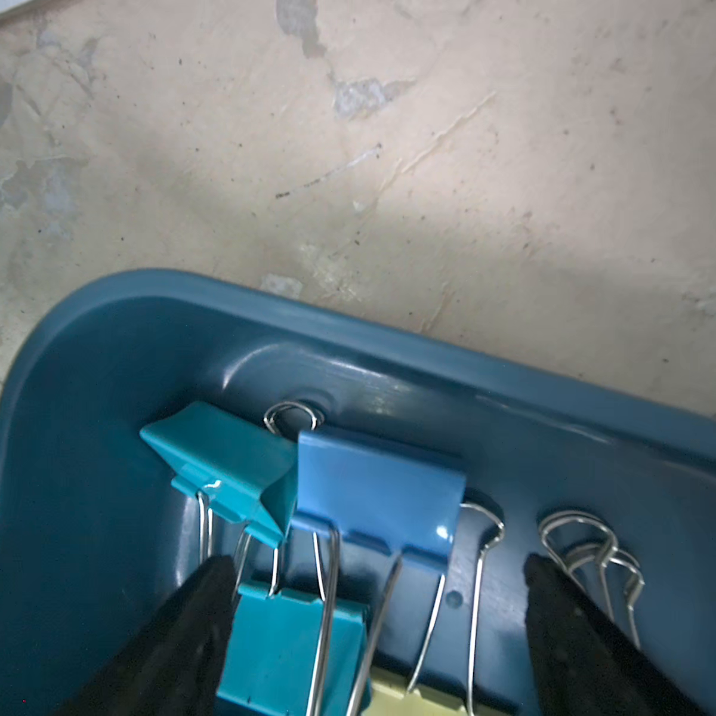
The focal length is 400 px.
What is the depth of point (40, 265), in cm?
17.8
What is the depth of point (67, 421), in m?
0.111
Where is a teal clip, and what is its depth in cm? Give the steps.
Pixel: (231, 460)
Endpoints: (160, 420), (295, 503)
Size in the image = sqrt((295 - 160)^2 + (503 - 420)^2) = 158 px
Actual size: about 5.3 cm
Distance from the camera = focal length * actual size / size in the image = 400 * 5.3 / 158 = 13.4 cm
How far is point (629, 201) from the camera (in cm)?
12.2
